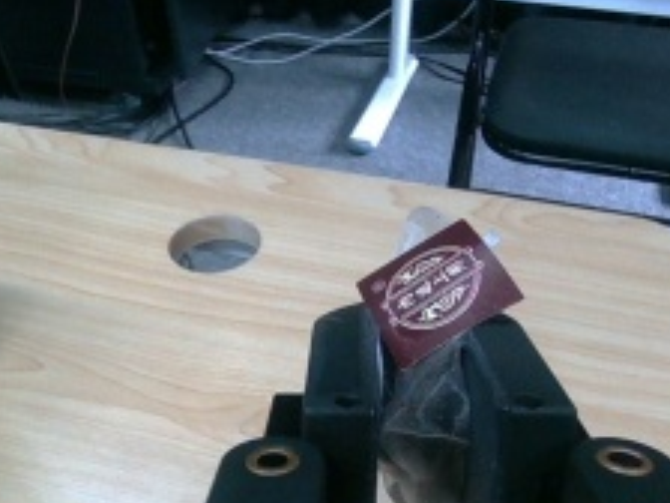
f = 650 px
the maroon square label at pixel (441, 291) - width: 2.0 cm.
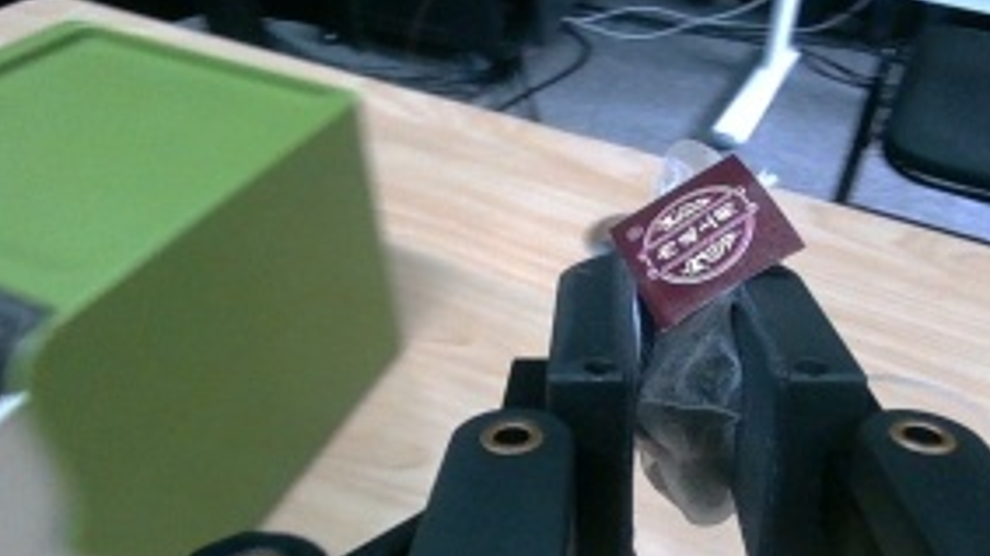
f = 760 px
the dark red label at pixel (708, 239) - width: 1.9 cm.
